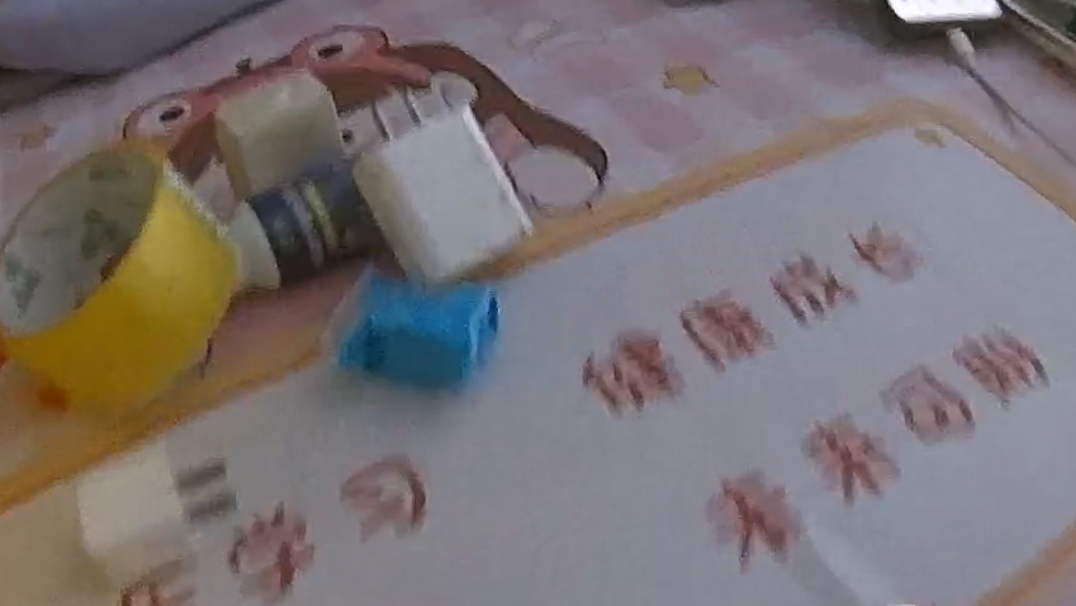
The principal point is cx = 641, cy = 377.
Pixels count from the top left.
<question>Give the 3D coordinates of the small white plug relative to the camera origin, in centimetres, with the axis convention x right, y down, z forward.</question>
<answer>(-13.0, 3.1, 22.9)</answer>
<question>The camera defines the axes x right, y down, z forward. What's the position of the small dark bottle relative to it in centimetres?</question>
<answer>(-11.0, -6.2, 30.3)</answer>
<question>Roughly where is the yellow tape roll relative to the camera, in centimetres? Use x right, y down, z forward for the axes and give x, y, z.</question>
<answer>(-15.0, -3.3, 24.1)</answer>
